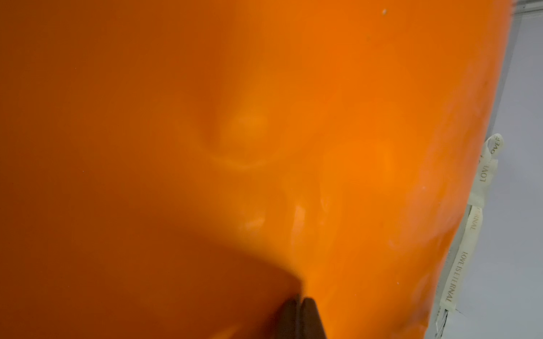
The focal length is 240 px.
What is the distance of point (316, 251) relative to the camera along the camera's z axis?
3.58 inches

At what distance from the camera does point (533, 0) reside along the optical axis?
18.72 inches

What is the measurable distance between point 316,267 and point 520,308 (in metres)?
0.763

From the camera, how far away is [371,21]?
62 millimetres

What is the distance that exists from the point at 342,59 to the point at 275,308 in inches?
3.07

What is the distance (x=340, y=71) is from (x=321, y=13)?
13 millimetres

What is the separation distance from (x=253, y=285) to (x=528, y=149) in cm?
72.2

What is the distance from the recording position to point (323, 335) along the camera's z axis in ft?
0.231

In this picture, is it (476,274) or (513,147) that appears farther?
(476,274)

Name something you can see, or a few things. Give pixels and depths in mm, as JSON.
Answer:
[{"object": "ribbon", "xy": [456, 276], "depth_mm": 468}]

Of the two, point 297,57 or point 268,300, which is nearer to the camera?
point 297,57

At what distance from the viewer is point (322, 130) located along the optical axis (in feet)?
0.224

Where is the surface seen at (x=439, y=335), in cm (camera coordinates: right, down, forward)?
(45.2, 41.7, 60.2)

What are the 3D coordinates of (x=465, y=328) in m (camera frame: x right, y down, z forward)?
(0.527, 0.403, 0.599)

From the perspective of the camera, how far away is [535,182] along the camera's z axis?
0.488m

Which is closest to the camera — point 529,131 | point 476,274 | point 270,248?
point 270,248

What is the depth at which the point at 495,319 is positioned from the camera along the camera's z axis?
0.551 meters

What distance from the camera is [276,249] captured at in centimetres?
7.9
